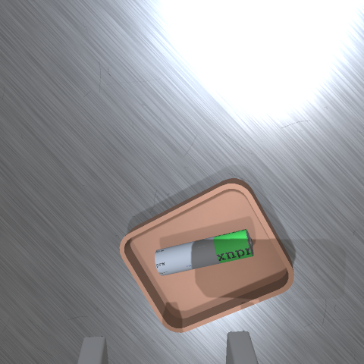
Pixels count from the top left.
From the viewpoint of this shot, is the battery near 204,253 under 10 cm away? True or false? False
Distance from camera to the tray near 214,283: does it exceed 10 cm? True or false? True
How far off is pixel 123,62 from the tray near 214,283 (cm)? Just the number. 16.6
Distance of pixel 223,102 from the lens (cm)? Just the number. 24.6
